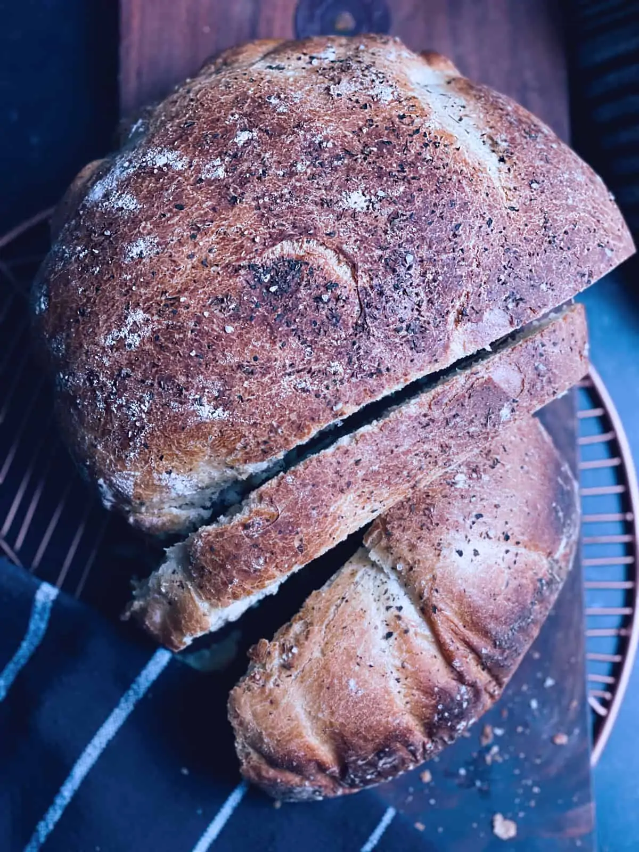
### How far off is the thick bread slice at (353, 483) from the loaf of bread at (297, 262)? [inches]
About 3.6 in.

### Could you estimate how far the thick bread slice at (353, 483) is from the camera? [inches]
Roughly 18.3 in from the viewpoint.

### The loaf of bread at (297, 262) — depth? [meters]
It's roughly 0.453 m from the lens.

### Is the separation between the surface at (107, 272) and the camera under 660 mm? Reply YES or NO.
YES

